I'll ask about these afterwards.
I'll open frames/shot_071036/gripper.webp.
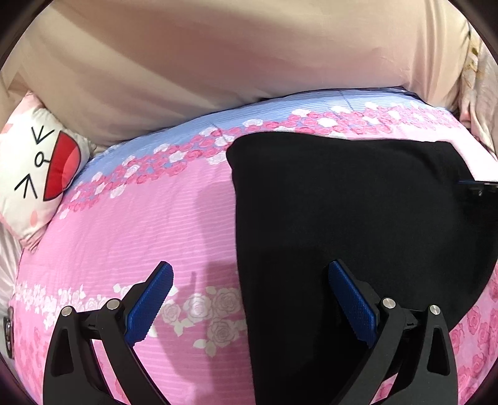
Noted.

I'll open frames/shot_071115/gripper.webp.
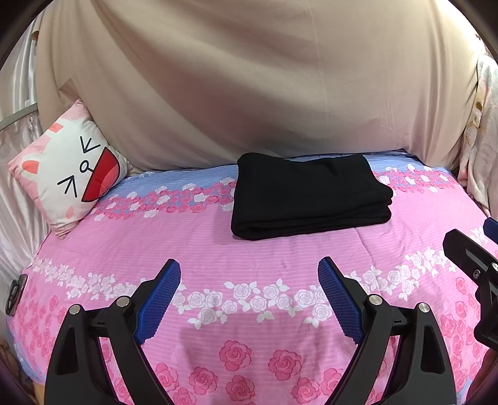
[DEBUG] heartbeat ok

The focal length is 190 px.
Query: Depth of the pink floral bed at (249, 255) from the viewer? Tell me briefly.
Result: Maybe 11.7 inches.
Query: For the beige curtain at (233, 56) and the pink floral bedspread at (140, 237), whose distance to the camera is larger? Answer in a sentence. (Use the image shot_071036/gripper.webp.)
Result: The beige curtain is deeper.
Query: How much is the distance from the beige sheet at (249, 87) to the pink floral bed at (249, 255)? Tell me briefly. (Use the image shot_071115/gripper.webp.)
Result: About 12.8 inches.
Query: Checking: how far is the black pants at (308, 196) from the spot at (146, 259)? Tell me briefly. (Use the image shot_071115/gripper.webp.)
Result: Estimated: 12.2 inches.
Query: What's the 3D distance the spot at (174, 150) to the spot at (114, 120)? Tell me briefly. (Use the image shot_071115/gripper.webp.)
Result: About 9.1 inches, straight-line.
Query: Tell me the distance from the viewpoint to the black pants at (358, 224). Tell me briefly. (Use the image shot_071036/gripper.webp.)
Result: Estimated at 5.0 inches.
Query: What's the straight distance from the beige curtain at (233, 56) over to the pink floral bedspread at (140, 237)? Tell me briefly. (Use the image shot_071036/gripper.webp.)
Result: roughly 13.2 inches
